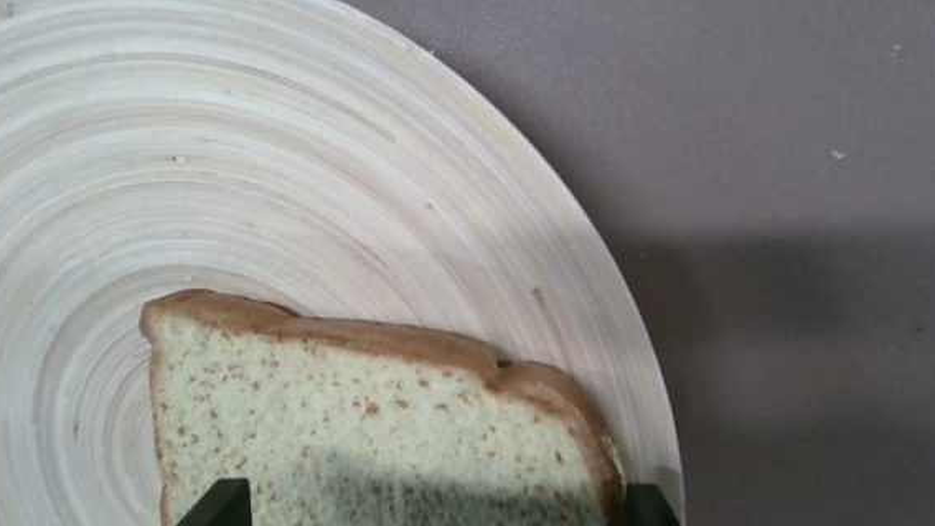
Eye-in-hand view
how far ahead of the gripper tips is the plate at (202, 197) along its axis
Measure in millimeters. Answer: around 32 millimeters
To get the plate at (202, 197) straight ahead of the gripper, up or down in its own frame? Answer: up
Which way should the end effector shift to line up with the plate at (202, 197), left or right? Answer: left
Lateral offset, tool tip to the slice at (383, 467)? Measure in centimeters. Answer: left by 1.6 centimeters
